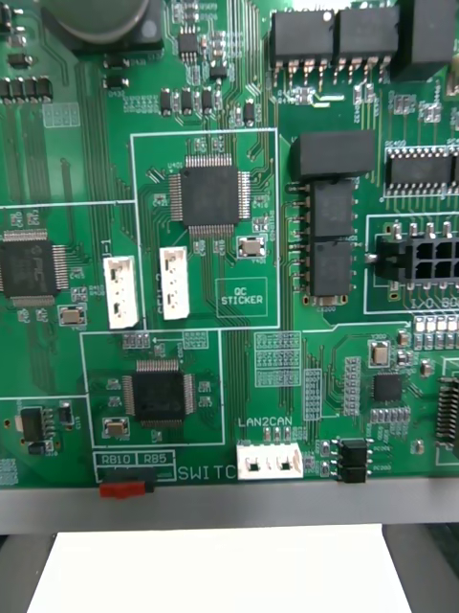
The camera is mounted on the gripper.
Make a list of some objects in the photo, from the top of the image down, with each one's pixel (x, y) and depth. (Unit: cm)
- green circuit board: [229, 247], 6.7 cm
- gray metal bar: [380, 501], 7.7 cm

